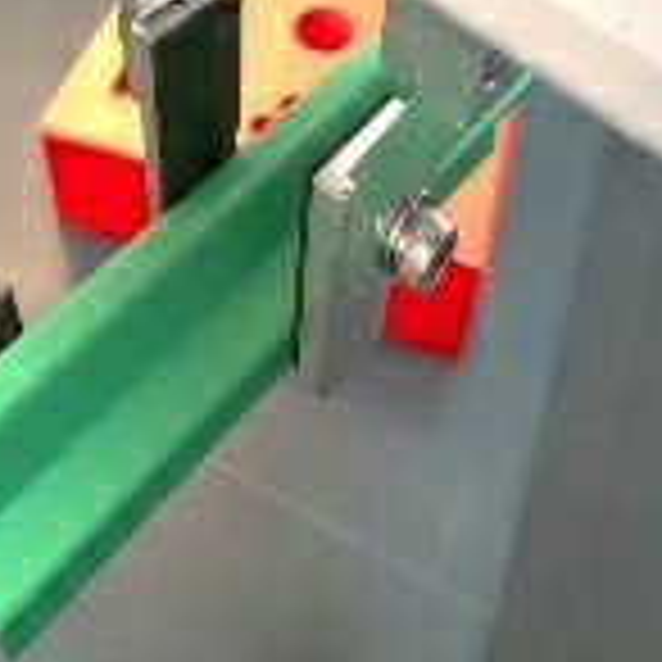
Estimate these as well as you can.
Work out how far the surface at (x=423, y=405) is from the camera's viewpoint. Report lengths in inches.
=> Looks like 13.9 inches.
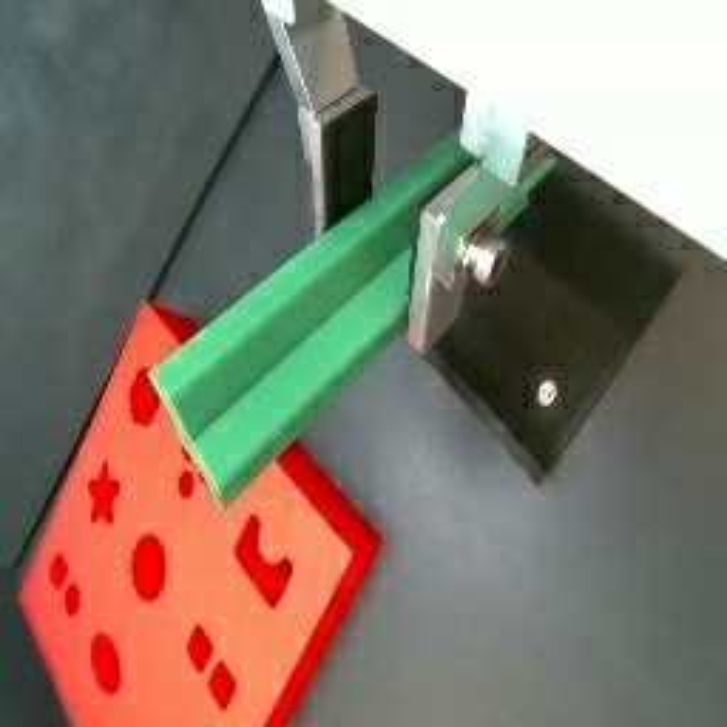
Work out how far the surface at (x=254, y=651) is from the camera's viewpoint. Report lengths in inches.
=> Looks like 11.0 inches.
